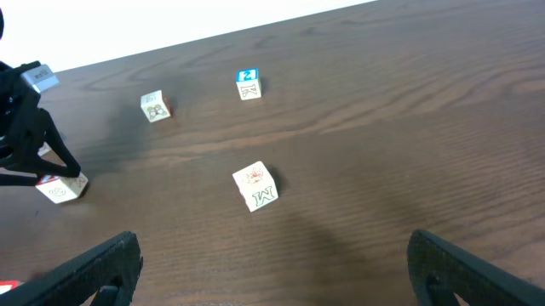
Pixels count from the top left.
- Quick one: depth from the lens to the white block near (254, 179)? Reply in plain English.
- The distance between the lens and the white block near (254, 179) is 25.5 centimetres.
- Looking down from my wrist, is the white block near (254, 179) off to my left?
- Yes.
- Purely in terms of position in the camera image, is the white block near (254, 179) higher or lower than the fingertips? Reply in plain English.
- In the camera image, the white block near (254, 179) appears higher than the fingertips.
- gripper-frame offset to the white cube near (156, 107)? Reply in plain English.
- In the end effector's own frame, reaching the white cube near (156, 107) takes a move of 15.7 centimetres to the left, 3.0 centimetres down and 29.5 centimetres forward.
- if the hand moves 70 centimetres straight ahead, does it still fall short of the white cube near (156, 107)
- No.
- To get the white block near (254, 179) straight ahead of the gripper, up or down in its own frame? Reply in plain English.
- To aim directly at the white block near (254, 179), the end effector must shift, in its own frame, down.
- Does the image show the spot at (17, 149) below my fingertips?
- No.
